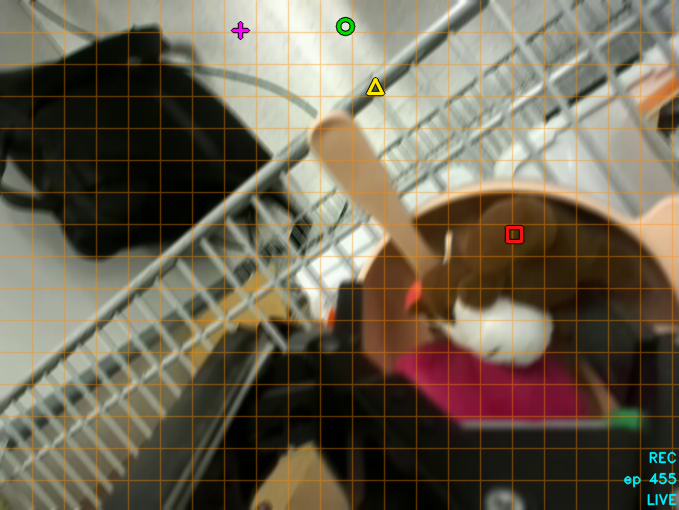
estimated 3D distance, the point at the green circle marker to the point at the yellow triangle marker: 30 inches.
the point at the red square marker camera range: 6 inches.
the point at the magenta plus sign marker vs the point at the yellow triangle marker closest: The point at the yellow triangle marker.
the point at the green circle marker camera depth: 36 inches.
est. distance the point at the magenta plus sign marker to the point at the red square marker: 38 inches.
